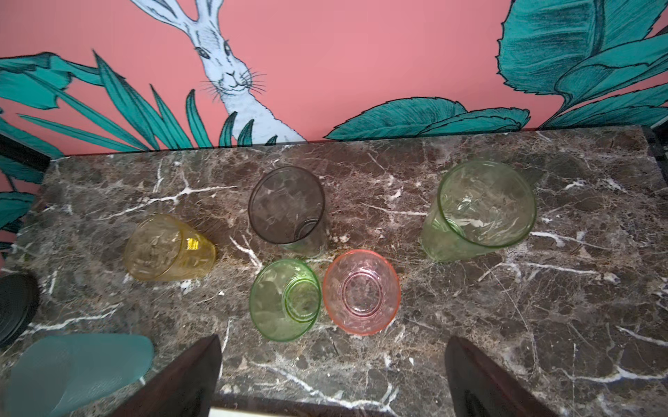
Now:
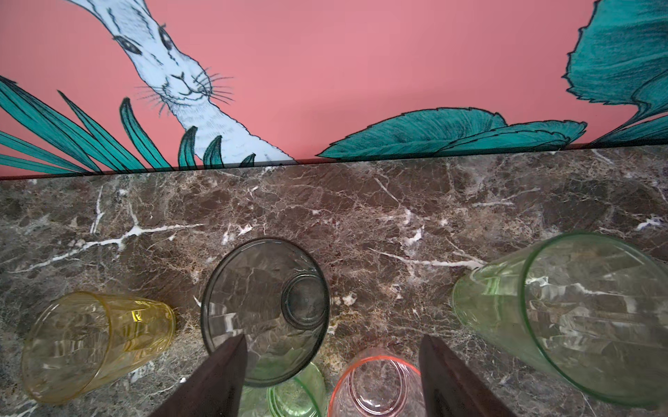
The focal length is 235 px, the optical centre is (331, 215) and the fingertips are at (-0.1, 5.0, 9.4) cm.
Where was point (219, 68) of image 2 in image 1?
[258, 68]
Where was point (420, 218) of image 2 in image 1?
[400, 181]
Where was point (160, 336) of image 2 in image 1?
[206, 258]
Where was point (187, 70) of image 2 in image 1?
[237, 69]
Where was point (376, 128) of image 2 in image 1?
[368, 113]
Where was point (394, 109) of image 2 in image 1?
[380, 100]
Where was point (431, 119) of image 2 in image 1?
[408, 106]
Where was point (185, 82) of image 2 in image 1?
[234, 77]
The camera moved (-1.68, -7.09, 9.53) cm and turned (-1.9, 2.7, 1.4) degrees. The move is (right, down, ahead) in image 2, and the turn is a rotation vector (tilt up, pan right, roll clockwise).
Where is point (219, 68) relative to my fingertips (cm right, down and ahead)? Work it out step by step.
Match in image 1: (258, 68)
Lens distortion: small
With the camera's turn undone = (258, 68) rotated by (1.9, -2.7, -1.4) degrees = (240, 56)
Disparity in x = 240 - 219 = 21 px
Pixels from centre = 240 - 331 = -91 px
Depth = (focal length · move right - pixels from centre · move ahead) / disparity = (235 · (-1.68) - (-91) · 9.53) / 21 = (-394.8 - (-867.23)) / 21 = 472.43 / 21 = 22.5 cm
Right of the camera ≈ -10.7 cm
Down from the camera ≈ -13.2 cm
Offset = (right, down, depth) - fingertips = (-10.7, -13.2, 22.5) - (-0.1, 5.0, 9.4) = (-10.6, -18.2, 13.1) cm
Between the fingers? no
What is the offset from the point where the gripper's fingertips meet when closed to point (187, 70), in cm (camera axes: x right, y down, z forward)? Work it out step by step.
Match in image 1: (237, 69)
Lens distortion: small
With the camera's turn undone = (237, 69) rotated by (1.9, -2.7, -1.4) degrees = (218, 57)
Disparity in x = 218 - 187 = 31 px
Pixels from centre = 218 - 331 = -113 px
Depth = (focal length · move right - pixels from centre · move ahead) / disparity = (235 · (-1.68) - (-113) · 9.53) / 31 = (-394.8 - (-1076.89)) / 31 = 682.09 / 31 = 22.0 cm
Right of the camera ≈ -13.5 cm
Down from the camera ≈ -12.7 cm
Offset = (right, down, depth) - fingertips = (-13.5, -12.7, 22.0) - (-0.1, 5.0, 9.4) = (-13.4, -17.7, 12.6) cm
Between the fingers? no
